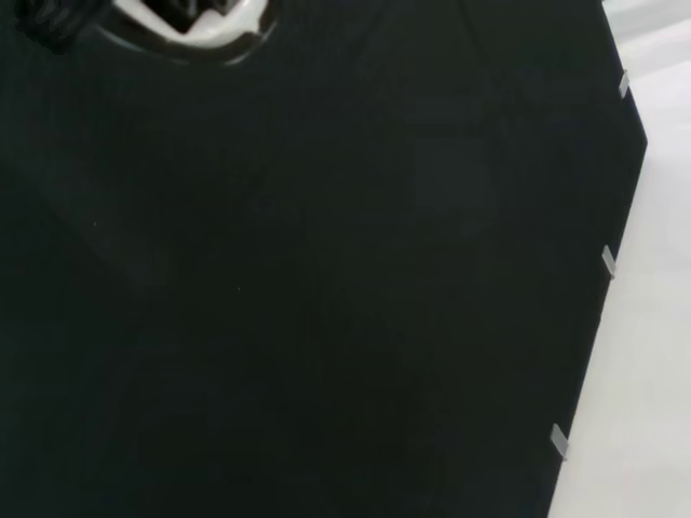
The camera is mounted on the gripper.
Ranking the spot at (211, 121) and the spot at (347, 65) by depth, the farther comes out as the spot at (347, 65).
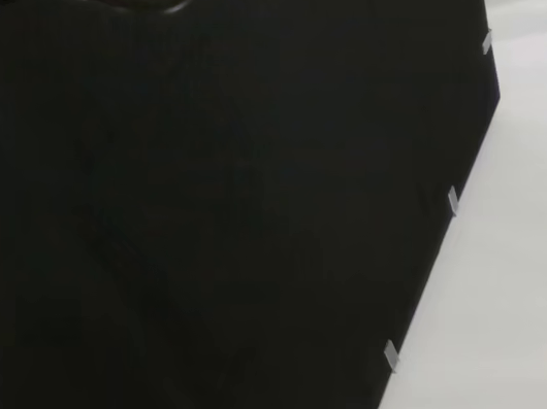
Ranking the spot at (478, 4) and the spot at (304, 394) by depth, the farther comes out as the spot at (478, 4).
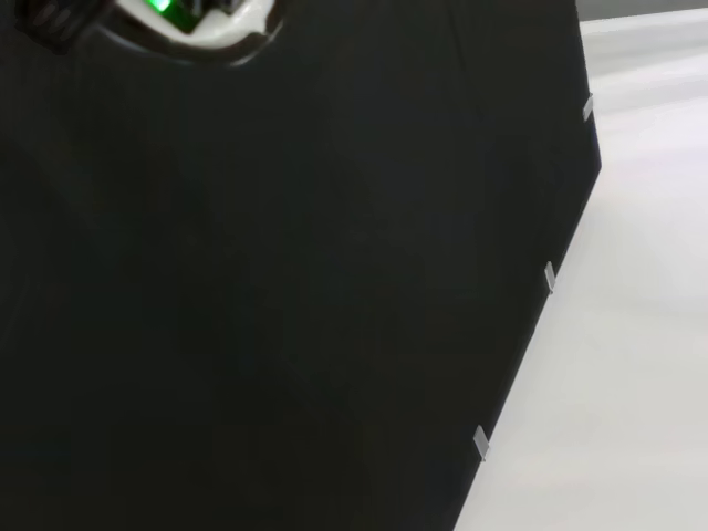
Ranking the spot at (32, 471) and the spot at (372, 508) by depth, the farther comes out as the spot at (372, 508).
